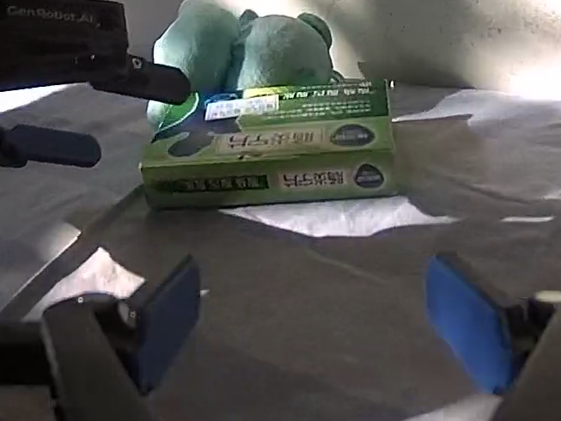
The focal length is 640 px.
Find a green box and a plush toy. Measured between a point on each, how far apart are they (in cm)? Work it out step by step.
Green box: pixel (274, 142), depth ≈ 30.9 cm
Plush toy: pixel (222, 52), depth ≈ 37.6 cm
Difference in the image plane ≈ 6.2 cm
Depth difference = 37.6 − 30.9 = 6.7 cm
Distance = √(difference in the image plane² + depth difference²) = √(6.2² + 6.7²) = 9.1 cm
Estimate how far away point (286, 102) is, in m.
0.346
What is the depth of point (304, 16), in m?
0.402
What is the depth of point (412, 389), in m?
0.195
